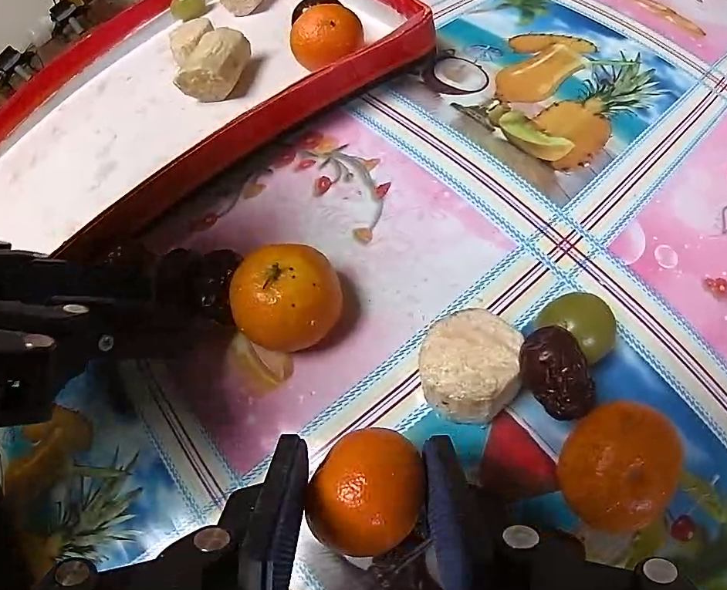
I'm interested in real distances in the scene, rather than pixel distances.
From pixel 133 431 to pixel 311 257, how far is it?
0.316 feet

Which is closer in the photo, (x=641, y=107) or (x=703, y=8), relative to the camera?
(x=641, y=107)

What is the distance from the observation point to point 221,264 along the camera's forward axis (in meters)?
0.17

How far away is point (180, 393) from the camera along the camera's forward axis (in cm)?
16.5

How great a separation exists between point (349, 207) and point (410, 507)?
120 millimetres

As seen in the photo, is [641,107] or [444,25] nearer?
[641,107]

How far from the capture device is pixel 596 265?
156 millimetres

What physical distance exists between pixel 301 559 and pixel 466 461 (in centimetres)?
6.1

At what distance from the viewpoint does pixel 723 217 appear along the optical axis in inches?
6.02

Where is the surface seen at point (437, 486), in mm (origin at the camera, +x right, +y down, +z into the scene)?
(16, 41, 96)

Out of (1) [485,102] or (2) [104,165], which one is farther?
(2) [104,165]

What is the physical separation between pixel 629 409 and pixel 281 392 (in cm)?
11.1

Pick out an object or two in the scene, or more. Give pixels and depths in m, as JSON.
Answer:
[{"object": "wrinkled date", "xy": [556, 372], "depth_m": 0.115}, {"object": "green grape", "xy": [583, 323], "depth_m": 0.129}, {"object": "large orange", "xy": [286, 298], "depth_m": 0.142}, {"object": "pale cake", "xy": [469, 365], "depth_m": 0.129}]

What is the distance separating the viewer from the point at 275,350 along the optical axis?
153 millimetres

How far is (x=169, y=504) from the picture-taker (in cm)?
14.7

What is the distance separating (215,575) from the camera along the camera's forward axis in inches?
2.67

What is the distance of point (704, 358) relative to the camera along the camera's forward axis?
133mm

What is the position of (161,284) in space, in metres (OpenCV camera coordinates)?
(-0.073, -0.004, 0.162)
